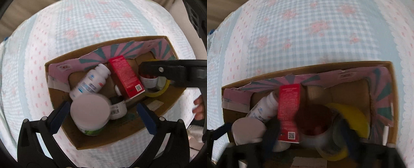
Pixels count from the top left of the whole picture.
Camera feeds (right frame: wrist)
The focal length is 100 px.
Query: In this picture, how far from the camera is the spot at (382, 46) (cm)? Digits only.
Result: 17.2
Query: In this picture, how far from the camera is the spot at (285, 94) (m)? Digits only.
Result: 0.166
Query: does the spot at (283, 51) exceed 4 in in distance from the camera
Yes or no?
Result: yes
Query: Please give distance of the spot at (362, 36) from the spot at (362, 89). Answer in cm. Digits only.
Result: 11.7
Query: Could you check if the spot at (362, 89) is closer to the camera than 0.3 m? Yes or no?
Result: yes
